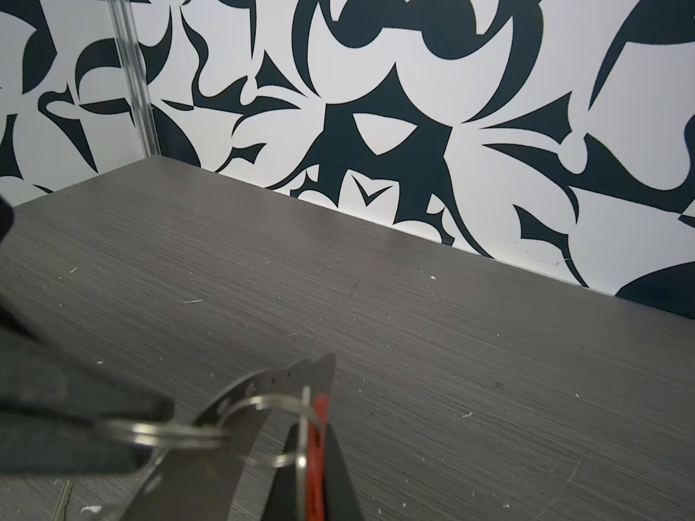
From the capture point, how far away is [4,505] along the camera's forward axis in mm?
196

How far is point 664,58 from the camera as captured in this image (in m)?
0.411

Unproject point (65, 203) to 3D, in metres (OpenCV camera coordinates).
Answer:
(-0.536, -0.101, 0.517)

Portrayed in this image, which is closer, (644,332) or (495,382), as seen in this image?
(495,382)

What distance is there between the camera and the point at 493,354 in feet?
1.285

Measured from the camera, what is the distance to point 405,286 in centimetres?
46.7

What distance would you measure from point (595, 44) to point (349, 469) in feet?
1.789

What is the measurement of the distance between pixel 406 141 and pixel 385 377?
0.373m

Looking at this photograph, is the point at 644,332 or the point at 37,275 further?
the point at 644,332

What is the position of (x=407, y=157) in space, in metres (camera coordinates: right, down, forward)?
(0.102, -0.168, 0.549)

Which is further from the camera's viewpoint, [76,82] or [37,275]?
[76,82]

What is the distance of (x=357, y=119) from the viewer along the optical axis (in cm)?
54.1

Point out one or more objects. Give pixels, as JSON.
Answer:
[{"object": "silver key", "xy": [267, 390]}]

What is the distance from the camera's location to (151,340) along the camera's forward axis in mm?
321

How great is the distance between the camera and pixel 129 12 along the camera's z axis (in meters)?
0.583

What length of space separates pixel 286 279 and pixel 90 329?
24.4 centimetres

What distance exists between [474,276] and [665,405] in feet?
0.784

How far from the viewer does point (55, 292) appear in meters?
0.352
